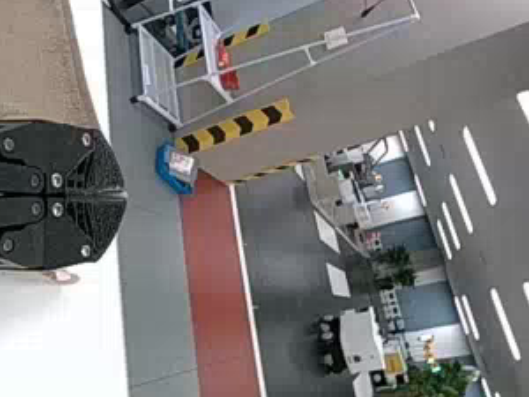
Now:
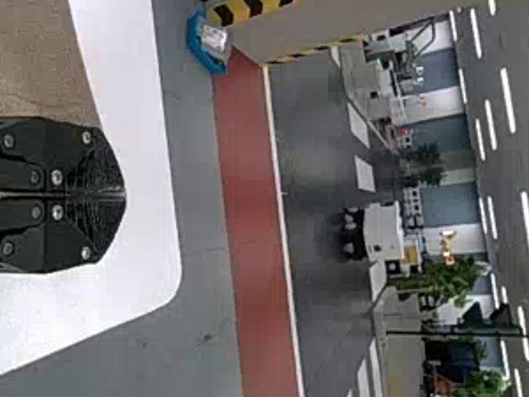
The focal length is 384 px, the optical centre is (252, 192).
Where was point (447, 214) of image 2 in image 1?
[425, 316]
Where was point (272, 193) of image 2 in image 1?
[242, 306]
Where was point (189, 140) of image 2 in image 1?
[156, 258]
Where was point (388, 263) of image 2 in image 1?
[373, 374]
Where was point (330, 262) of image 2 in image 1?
[309, 376]
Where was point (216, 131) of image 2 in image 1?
[183, 248]
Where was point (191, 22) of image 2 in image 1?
[160, 150]
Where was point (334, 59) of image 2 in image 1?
[297, 173]
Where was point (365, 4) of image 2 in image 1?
[316, 131]
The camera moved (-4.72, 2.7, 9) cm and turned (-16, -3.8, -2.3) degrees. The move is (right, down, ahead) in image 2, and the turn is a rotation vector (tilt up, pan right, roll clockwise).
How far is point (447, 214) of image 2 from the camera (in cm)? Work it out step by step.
In image 1: (425, 316)
Lens distortion: small
With the camera's turn undone = (425, 316) rotated by (16, 3.8, 2.3) degrees = (444, 214)
Disparity in x = 444 - 447 = -3 px, too small to triangulate
Depth ≈ 1323.5 cm
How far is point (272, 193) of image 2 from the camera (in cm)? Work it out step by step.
In image 1: (242, 306)
Lens distortion: small
With the camera's turn undone = (242, 306) rotated by (16, 3.8, 2.3) degrees = (265, 196)
Disparity in x = 265 - 272 = -7 px, too small to triangulate
Depth ≈ 285.0 cm
